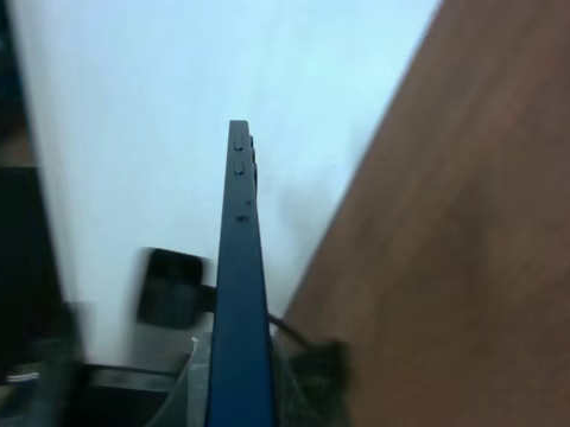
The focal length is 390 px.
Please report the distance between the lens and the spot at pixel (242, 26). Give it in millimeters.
Around 355 millimeters.
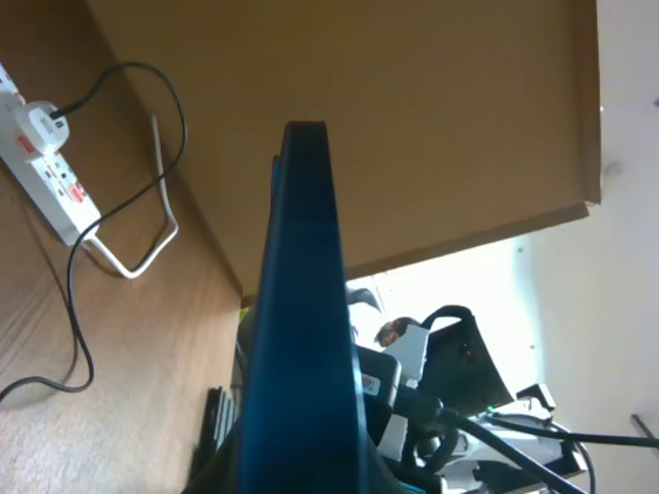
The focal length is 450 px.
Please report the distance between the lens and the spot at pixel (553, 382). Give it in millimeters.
Around 3823 millimeters.
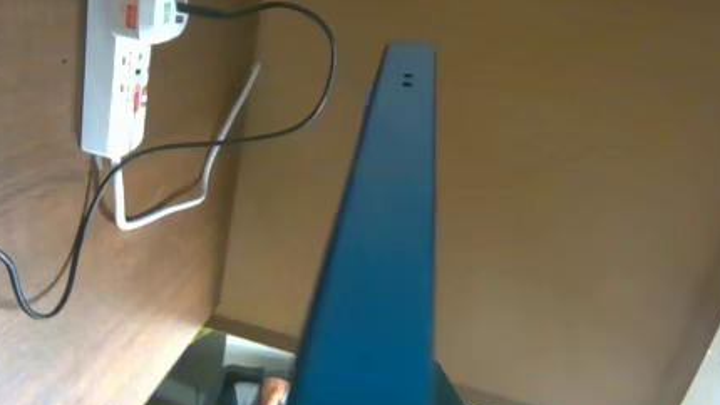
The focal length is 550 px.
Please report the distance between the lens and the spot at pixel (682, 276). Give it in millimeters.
Around 813 millimeters.
